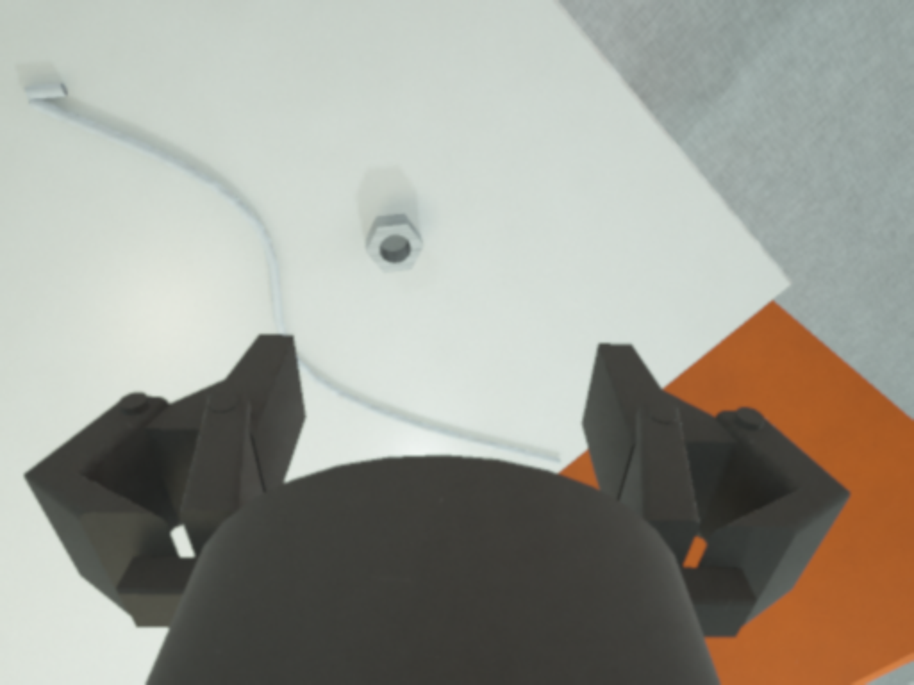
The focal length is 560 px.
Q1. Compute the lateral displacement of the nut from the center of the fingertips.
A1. left 2.7 centimetres

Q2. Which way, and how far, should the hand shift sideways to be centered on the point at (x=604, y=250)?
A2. right 8.8 centimetres

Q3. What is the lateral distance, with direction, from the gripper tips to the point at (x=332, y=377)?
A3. left 7.3 centimetres

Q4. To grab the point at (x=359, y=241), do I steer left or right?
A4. left

